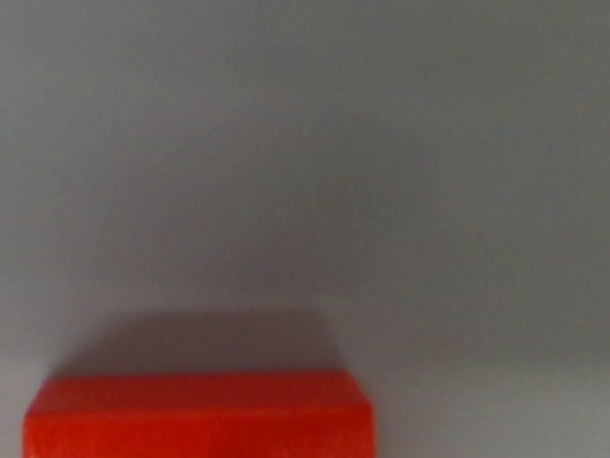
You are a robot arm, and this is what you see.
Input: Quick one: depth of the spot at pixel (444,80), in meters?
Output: 0.176 m.
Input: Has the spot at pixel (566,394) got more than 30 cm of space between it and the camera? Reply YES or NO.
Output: NO.
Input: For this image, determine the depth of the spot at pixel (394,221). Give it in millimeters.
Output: 177 mm.
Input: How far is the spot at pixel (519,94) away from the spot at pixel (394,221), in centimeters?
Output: 2.5 cm.
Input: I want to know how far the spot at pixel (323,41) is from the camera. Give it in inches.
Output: 6.8 in.
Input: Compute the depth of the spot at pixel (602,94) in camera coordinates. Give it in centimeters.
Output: 17.8 cm.
